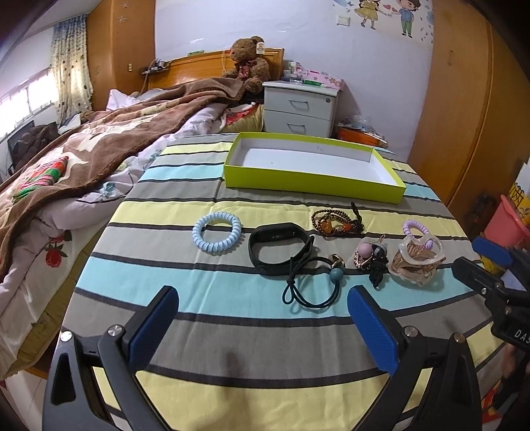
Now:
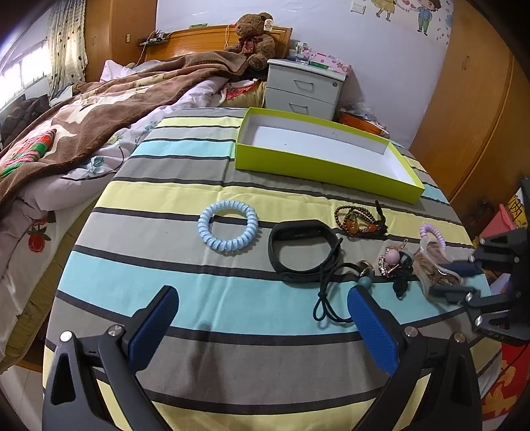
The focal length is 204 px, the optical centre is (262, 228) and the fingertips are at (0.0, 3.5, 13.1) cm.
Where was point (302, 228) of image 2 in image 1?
[277, 230]
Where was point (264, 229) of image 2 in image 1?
[247, 234]
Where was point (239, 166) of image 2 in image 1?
[229, 184]
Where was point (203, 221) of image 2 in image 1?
[196, 229]
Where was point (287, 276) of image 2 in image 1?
[262, 268]
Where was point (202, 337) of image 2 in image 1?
[191, 318]
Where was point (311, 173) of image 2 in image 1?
[294, 185]
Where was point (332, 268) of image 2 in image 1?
[301, 261]
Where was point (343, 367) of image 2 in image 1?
[315, 349]
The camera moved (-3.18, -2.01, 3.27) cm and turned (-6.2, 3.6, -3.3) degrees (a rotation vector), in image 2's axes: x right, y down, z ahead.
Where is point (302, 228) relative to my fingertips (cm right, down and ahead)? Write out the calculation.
Match in image 1: (277, 230)
Lens distortion: small
Without the rotation = (277, 230) rotated by (6.2, -3.6, 3.3) degrees = (265, 208)
Disparity in x = 265 - 302 = -37 px
Pixels from centre = 265 - 262 = 3 px
Depth = (focal length * move right - pixels from centre * move ahead) / disparity = (204 * (-3.18) - 3 * 3.27) / (-37) = (-648.72 - 9.81) / (-37) = -658.53 / (-37) = 17.8 cm
Right of the camera = (x - centre x) * depth / focal length = (302 - 262) * 17.8 / 204 = 3.5 cm
Down from the camera = (y - centre y) * depth / focal length = (228 - 228) * 17.8 / 204 = 0.0 cm
From the fingertips = (right, down, depth) - fingertips = (3.5, 0.0, 17.8) - (0.0, 3.5, 13.1) = (3.5, -3.5, 4.7) cm
Between the fingers? no
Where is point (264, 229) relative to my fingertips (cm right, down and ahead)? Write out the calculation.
Match in image 1: (247, 234)
Lens distortion: small
Without the rotation = (247, 234) rotated by (6.2, -3.6, 3.3) degrees = (234, 211)
Disparity in x = 234 - 264 = -30 px
Pixels from centre = 234 - 262 = -28 px
Depth = (focal length * move right - pixels from centre * move ahead) / disparity = (204 * (-3.18) - (-28) * 3.27) / (-30) = (-648.72 - (-91.56)) / (-30) = -557.16 / (-30) = 18.6 cm
Right of the camera = (x - centre x) * depth / focal length = (264 - 262) * 18.6 / 204 = 0.2 cm
Down from the camera = (y - centre y) * depth / focal length = (229 - 228) * 18.6 / 204 = 0.1 cm
From the fingertips = (right, down, depth) - fingertips = (0.2, 0.1, 18.6) - (0.0, 3.5, 13.1) = (0.2, -3.4, 5.5) cm
Between the fingers? no
